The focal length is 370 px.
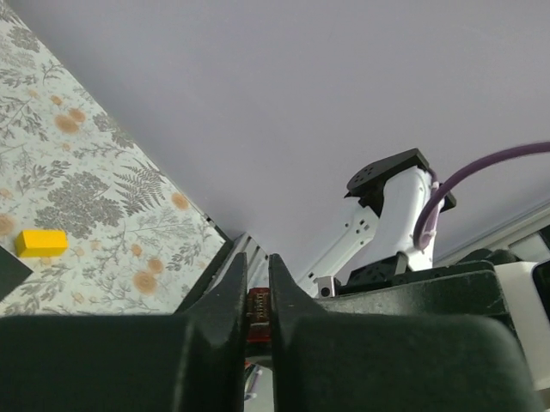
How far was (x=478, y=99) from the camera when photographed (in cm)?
63.2

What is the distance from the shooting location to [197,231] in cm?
71.6

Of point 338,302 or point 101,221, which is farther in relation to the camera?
point 101,221

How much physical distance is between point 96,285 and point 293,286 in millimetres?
462

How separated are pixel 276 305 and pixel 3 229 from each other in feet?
1.569

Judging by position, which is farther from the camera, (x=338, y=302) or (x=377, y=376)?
(x=338, y=302)

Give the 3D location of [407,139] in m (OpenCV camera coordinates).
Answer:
(0.244, -0.123, 0.686)

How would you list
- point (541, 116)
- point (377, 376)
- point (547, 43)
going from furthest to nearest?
point (541, 116), point (547, 43), point (377, 376)

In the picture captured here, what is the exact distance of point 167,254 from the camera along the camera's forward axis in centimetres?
62.1

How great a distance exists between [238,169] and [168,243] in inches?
9.03

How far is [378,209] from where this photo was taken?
519 mm

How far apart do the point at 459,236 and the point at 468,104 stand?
0.254 m

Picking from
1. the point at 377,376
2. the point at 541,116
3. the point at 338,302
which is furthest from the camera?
the point at 541,116

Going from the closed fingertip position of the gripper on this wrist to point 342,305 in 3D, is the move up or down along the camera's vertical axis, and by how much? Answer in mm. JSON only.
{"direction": "down", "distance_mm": 23}

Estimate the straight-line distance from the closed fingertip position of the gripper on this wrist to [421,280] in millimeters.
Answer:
83

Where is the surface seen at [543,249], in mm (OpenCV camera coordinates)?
(567, 92, 785)

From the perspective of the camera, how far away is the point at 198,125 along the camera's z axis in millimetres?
760

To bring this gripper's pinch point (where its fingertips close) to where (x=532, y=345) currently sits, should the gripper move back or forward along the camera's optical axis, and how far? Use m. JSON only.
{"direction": "forward", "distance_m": 0.021}

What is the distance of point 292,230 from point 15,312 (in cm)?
54.0

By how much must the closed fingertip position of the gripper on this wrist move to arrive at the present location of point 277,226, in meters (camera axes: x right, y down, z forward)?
(0.010, 0.025, 0.676)

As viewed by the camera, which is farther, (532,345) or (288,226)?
(288,226)

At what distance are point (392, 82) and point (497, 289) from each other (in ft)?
1.829

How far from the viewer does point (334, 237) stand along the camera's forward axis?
0.512m

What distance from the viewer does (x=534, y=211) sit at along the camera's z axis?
67.3cm

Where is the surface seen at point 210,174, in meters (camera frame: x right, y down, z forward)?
(-0.139, -0.068, 0.800)

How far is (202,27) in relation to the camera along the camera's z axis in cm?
68.2

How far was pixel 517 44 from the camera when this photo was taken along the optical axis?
588 mm
